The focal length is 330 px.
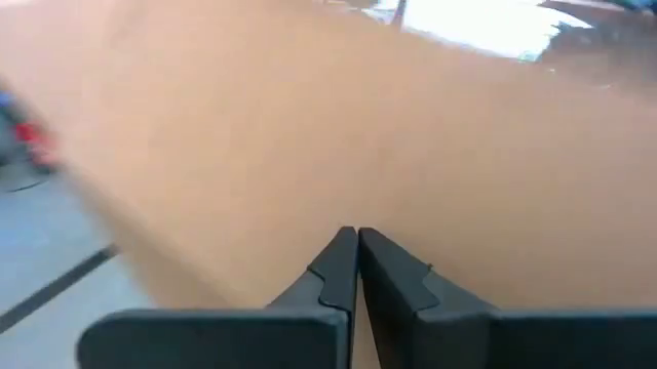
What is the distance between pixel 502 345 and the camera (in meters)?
0.035

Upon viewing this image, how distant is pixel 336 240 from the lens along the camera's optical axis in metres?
0.092

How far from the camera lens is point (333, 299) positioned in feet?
0.200

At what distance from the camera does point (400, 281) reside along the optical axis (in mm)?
69

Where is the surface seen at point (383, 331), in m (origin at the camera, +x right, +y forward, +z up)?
(0.012, 0.079, -0.034)

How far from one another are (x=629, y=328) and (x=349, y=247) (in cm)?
5.8

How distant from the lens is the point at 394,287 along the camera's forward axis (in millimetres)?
68

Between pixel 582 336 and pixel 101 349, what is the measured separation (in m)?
0.051

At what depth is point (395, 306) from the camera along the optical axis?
0.068m

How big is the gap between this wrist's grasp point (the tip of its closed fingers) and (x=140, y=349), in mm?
81

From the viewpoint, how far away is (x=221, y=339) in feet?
0.112

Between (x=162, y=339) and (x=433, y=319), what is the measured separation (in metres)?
0.039

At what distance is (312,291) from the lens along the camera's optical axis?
0.064 metres

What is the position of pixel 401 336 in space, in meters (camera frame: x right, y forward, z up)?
(0.014, 0.065, -0.029)

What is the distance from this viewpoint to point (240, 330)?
0.034 meters

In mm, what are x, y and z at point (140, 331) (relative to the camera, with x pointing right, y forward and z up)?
(-20, 34, -15)
